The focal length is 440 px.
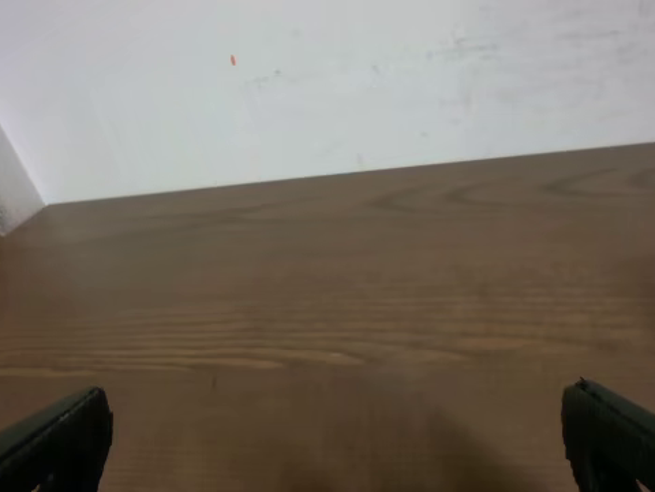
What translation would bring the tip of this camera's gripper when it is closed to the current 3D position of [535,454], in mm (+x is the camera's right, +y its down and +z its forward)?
(113, 84, 147)

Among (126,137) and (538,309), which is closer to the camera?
(538,309)

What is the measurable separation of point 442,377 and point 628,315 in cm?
15.0

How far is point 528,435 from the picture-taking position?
0.252m

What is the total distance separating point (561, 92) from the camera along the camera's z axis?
1.706ft

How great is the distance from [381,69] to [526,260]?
28.7 cm

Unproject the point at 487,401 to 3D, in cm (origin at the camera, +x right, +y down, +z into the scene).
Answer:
(10.2, 9.8, 27.5)

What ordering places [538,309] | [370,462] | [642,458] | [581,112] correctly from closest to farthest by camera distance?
[642,458]
[370,462]
[538,309]
[581,112]

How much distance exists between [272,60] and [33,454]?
52.4cm

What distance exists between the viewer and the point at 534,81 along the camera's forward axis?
0.516 m

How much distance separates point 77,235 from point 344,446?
18.41 inches

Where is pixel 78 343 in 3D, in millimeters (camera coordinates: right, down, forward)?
(-214, 84, 391)

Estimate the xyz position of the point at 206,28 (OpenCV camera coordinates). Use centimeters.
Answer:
(-13.9, -25.2, 51.9)

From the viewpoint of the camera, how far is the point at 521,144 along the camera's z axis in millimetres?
560

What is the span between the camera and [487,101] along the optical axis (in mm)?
534

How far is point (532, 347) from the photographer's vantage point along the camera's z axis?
305 millimetres

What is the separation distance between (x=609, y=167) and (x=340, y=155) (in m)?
0.328

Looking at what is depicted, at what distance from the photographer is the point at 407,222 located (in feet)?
1.549

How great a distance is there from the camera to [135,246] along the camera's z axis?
0.524 m

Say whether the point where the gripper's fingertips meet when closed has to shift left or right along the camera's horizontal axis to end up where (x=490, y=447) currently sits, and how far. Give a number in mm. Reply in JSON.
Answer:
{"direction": "right", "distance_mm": 90}

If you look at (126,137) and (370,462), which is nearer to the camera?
(370,462)

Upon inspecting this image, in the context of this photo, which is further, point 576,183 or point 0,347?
point 576,183

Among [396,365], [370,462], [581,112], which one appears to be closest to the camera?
[370,462]

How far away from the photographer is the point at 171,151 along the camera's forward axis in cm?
61.0

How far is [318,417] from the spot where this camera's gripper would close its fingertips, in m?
0.208

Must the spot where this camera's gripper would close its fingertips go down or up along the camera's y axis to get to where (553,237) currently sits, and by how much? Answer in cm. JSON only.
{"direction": "up", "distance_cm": 4.2}

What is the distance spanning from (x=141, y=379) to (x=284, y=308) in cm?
12.3
